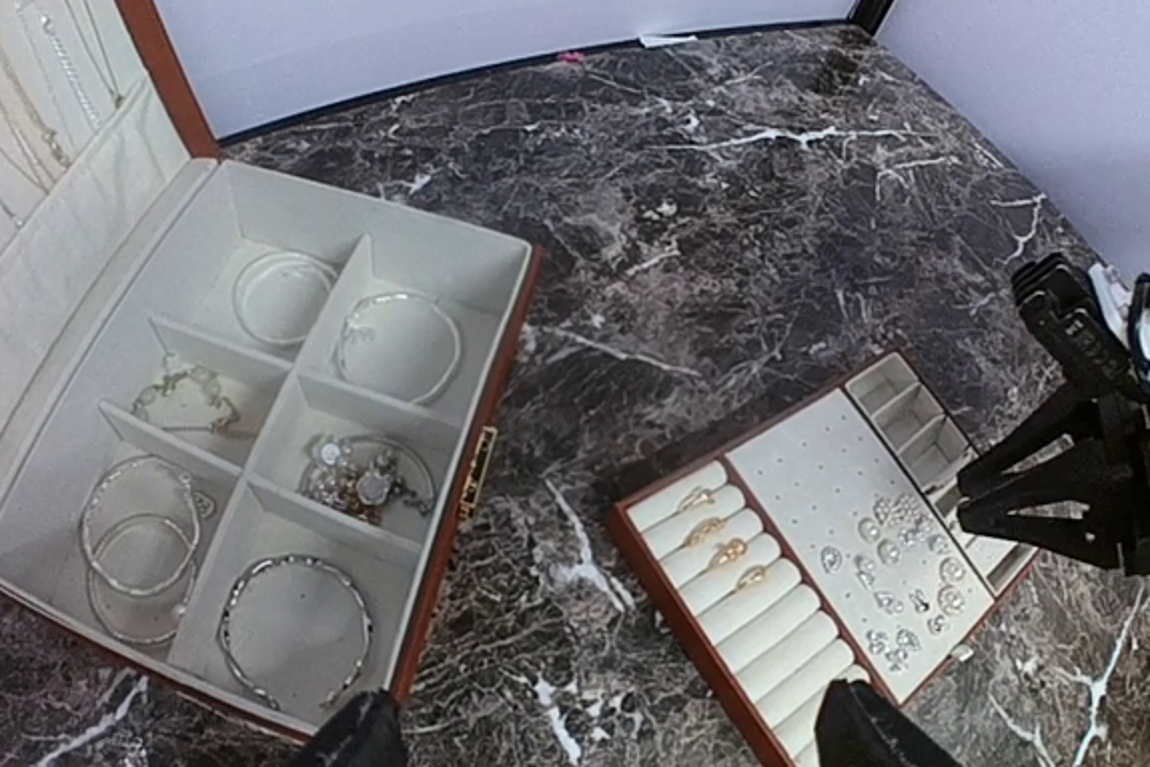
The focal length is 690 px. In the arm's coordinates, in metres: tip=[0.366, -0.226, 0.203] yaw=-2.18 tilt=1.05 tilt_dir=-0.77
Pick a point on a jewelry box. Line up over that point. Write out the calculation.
Jewelry box: pixel (804, 557)
Where the gripper would land: (495, 758)
Gap right in the picture: about 0.135 m
Gap up in the picture: about 0.087 m
Picture right, in the arm's axes = (cos(yaw), sin(yaw)) = (cos(-2.18), sin(-2.18)) = (-0.572, -0.820)
Picture up, in the arm's axes = (-sin(yaw), cos(yaw)) = (0.820, -0.572)
Move = gap right * picture right + gap up * picture up = 0.135 * (-0.572, -0.820) + 0.087 * (0.820, -0.572) = (-0.006, -0.160) m
Target = tip + move = (0.366, -0.226) + (-0.006, -0.160) = (0.360, -0.386) m
Distance to move = sqrt((-0.006)^2 + (-0.160)^2) = 0.160 m
Lined up to begin with (within 0.02 m)? 0.160 >= 0.02, so no
